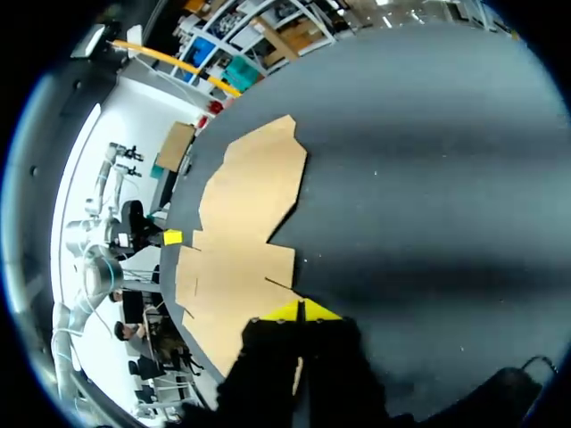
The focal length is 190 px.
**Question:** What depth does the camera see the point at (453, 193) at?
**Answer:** About 98 millimetres.

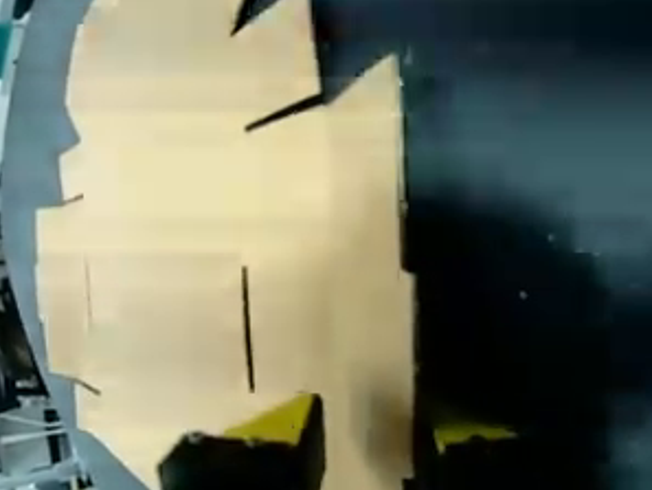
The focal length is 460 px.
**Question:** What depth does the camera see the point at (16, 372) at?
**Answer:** About 2062 millimetres.

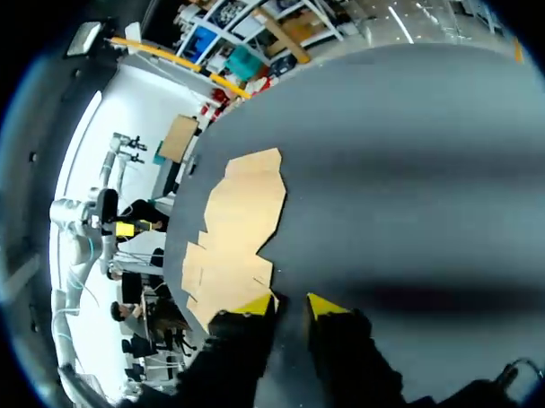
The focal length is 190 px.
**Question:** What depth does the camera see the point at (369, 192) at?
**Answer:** About 186 millimetres.

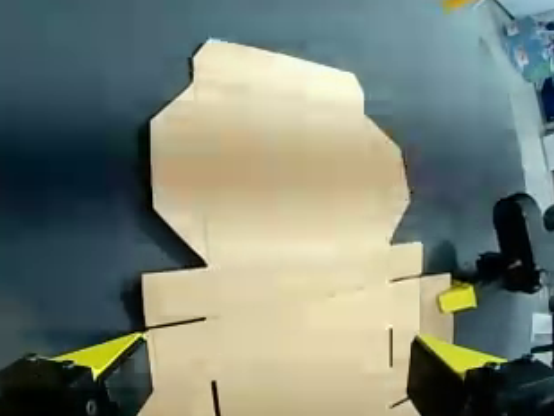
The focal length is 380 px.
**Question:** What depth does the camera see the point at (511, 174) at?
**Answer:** About 612 millimetres.

